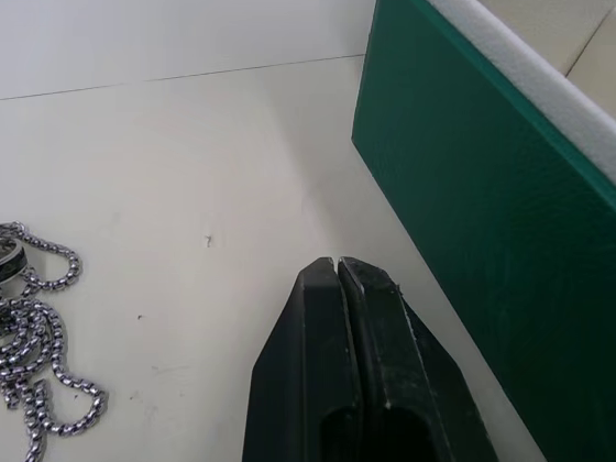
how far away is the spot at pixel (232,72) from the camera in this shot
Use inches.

6.6 inches.

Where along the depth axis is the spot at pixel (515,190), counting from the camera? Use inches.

3.1 inches.

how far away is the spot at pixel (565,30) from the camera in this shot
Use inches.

5.2 inches.

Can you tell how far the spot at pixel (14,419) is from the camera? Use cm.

9.1 centimeters.

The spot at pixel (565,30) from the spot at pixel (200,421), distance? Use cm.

15.0 centimeters.

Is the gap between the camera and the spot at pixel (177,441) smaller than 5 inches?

Yes.

